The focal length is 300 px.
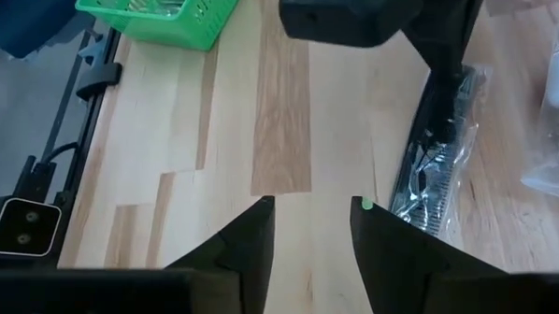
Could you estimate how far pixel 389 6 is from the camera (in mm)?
103

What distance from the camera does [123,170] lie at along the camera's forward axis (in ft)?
0.921

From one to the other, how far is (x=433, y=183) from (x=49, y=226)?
0.307 meters

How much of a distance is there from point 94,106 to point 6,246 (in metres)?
0.158

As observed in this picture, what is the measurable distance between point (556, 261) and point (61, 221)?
0.360 m

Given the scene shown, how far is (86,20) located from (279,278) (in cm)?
155.5

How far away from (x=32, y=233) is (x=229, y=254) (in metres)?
0.274

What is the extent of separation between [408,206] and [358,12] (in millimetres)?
124

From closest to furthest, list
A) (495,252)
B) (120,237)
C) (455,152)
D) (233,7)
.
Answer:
(495,252), (455,152), (120,237), (233,7)

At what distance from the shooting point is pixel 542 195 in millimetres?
161

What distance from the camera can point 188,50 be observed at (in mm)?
311

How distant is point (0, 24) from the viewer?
4.037 ft

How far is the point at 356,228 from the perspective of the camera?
3.80 inches

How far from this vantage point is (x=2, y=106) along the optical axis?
2076mm

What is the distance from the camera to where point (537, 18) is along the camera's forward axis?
197 mm

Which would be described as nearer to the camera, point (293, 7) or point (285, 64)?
point (293, 7)

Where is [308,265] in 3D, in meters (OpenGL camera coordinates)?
(0.019, -0.069, -0.192)

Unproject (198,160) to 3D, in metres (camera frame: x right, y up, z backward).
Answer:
(-0.067, -0.003, -0.254)

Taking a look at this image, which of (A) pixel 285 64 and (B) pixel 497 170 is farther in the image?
(A) pixel 285 64

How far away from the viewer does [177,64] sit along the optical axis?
30.9cm

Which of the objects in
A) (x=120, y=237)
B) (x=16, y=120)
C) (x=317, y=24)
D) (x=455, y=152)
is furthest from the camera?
(x=16, y=120)

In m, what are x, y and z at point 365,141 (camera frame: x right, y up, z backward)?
(0.060, 0.011, -0.209)

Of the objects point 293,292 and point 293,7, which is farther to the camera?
point 293,292
